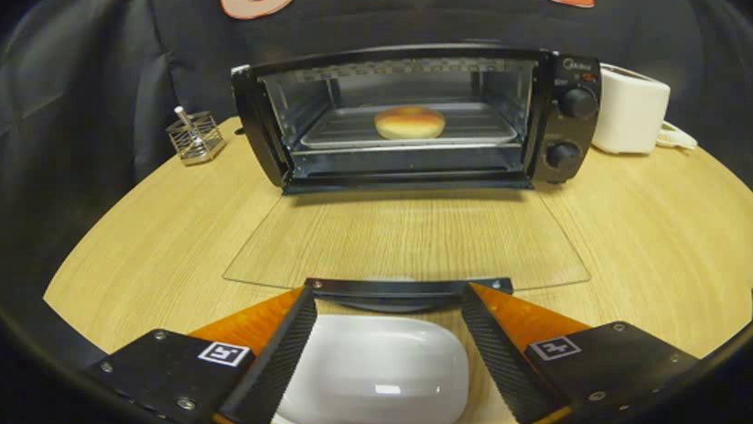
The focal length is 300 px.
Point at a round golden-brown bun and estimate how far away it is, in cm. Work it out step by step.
Location: (410, 122)
Edges: (373, 123), (445, 123)
Size in the image = 445 − 373 = 72 px
True size ≈ 8.0 cm
Depth = focal length × true size / size in the image = 300 × 8.0 / 72 = 33.3 cm
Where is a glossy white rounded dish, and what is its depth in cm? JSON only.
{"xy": [378, 383], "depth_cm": 16.3}
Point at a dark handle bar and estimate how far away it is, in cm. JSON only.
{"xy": [401, 288], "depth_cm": 19.6}
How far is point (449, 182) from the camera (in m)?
0.318
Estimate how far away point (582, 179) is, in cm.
32.2
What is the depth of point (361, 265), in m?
0.271
